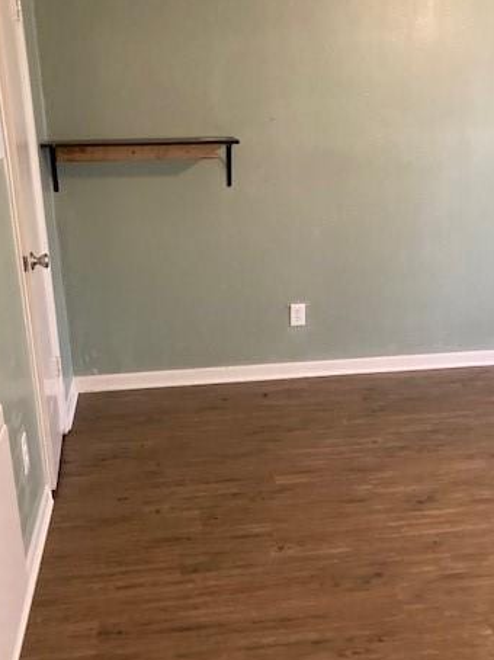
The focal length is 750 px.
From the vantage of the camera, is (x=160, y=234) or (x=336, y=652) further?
(x=160, y=234)

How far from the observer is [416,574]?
240 cm

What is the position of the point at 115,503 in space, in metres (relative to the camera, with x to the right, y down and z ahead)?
(-0.50, 0.66, 2.81)

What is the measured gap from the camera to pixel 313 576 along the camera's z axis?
7.86 ft

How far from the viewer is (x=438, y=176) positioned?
383 centimetres

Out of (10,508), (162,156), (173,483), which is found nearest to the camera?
(10,508)

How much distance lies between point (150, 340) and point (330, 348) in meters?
0.96

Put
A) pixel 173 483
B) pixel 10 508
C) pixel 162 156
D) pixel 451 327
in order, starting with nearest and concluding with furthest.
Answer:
pixel 10 508 → pixel 173 483 → pixel 162 156 → pixel 451 327

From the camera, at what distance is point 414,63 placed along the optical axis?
3.66 meters

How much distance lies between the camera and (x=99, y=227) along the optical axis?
366 cm

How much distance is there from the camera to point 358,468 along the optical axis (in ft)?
10.0

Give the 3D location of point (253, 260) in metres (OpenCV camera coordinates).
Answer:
(0.03, -0.35, 3.80)

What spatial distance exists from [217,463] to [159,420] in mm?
505

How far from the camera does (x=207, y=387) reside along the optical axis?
12.7 feet

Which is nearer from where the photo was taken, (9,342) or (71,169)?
(9,342)

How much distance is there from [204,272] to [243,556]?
1674 mm

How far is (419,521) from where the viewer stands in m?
2.69

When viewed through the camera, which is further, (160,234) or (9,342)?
(160,234)

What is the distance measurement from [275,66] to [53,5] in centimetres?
103

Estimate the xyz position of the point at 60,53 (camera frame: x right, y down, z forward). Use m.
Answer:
(-0.84, -1.25, 3.43)

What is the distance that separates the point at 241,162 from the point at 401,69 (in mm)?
884

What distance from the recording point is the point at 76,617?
222cm

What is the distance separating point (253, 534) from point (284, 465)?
505 mm
